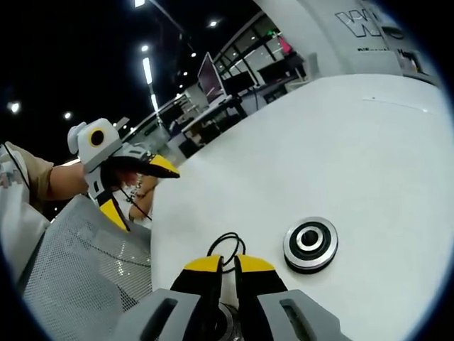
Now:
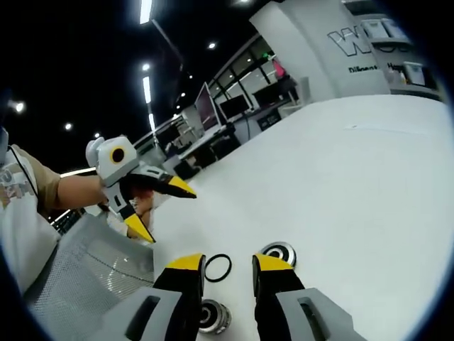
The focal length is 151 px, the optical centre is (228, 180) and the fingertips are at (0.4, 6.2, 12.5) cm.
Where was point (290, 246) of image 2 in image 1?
[329, 223]
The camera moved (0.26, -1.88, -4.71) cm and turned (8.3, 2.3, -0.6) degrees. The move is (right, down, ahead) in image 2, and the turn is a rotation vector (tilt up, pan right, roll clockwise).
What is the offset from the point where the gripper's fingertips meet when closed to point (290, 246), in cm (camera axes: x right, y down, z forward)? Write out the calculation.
In image 1: (329, 223)
Lens distortion: too large to triangulate
Estimated depth ≈ 13.6 cm
Right of the camera ≈ 6.4 cm
Down from the camera ≈ 6.9 cm
Offset = (right, down, depth) − fingertips = (6.4, 6.9, 13.6) − (0.4, 6.2, 12.5) = (6.0, 0.7, 1.1) cm
Would closing now pinch that exact spot? no
